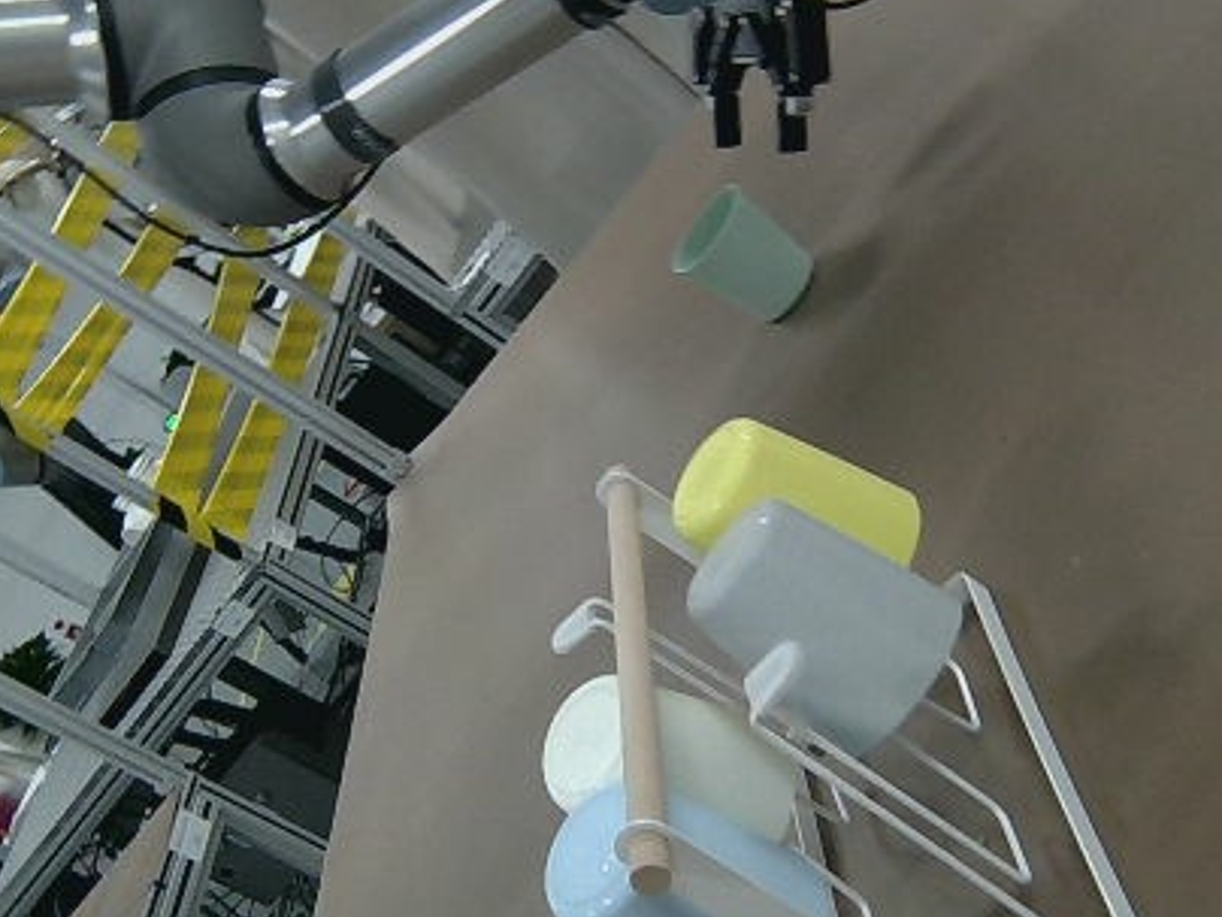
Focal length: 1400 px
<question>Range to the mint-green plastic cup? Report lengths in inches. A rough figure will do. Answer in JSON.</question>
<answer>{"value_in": 40}</answer>
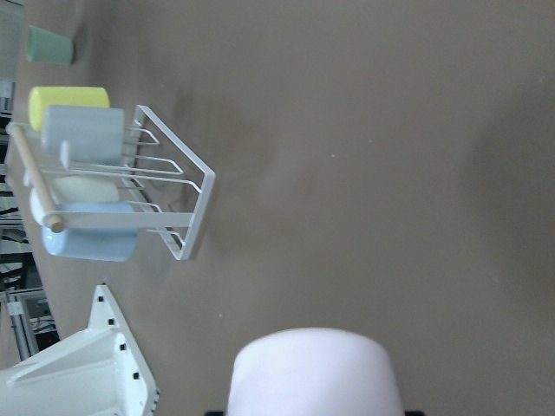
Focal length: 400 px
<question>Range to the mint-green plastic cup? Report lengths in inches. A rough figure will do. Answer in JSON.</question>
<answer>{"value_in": 34}</answer>
